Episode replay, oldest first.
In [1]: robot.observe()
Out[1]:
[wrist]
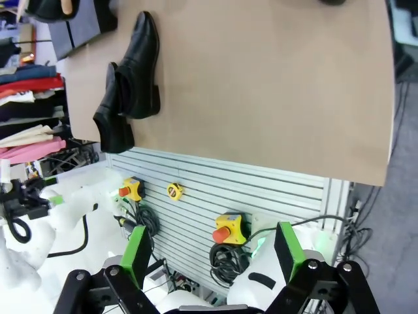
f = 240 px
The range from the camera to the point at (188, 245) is 89.7 centimeters.
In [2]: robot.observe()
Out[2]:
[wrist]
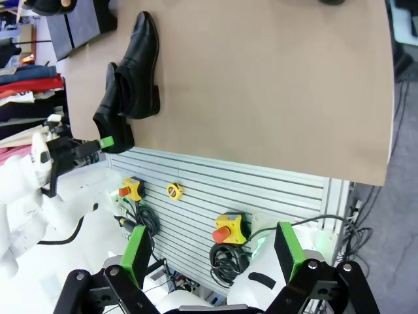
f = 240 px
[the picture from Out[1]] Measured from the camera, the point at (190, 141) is 54.9 centimeters away.
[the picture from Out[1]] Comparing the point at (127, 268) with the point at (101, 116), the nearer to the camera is the point at (127, 268).
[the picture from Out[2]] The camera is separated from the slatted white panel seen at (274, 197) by 60.1 centimeters.
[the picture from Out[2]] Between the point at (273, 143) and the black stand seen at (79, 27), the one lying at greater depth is the black stand seen at (79, 27).
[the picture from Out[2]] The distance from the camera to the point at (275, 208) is 60.7 centimeters.
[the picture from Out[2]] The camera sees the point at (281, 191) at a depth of 58.3 centimeters.
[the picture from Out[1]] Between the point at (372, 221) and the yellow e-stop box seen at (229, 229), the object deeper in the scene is the point at (372, 221).
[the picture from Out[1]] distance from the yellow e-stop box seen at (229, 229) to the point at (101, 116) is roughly 47.7 centimeters
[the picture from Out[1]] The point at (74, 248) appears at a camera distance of 181.4 centimeters.
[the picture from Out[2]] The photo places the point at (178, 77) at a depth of 51.9 centimeters.
